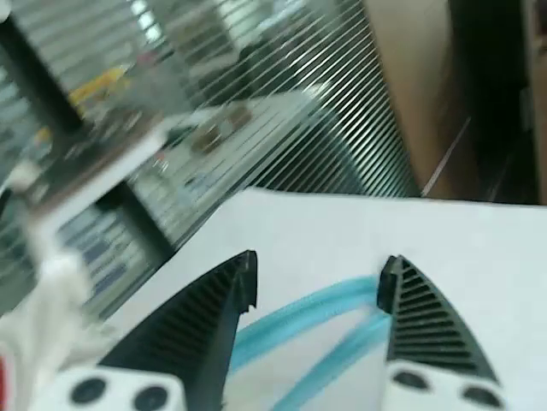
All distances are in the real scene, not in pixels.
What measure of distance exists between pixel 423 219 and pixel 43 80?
0.57 m

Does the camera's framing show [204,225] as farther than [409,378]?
Yes

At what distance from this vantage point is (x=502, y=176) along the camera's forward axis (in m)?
1.74

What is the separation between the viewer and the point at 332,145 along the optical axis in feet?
3.55

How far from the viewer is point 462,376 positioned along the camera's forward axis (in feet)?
0.26

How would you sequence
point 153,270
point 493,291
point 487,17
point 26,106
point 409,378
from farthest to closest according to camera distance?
point 487,17
point 153,270
point 26,106
point 493,291
point 409,378

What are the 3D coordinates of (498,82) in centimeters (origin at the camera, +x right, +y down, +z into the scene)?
(101.4, -57.5, 180.8)

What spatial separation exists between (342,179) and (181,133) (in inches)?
20.72

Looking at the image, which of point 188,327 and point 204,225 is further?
point 204,225

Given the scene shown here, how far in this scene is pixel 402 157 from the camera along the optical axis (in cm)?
130.1

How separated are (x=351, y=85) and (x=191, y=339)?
1106 millimetres

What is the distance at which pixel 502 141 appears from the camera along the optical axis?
188.3cm

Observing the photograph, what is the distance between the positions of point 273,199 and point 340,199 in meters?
0.15

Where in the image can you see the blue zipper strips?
(312, 312)

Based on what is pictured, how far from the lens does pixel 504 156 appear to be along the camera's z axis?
5.990ft

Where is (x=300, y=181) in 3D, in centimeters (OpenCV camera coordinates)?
(4.8, -6.5, 100.9)

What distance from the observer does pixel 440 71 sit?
142.7 cm

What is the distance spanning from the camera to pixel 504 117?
1.90m
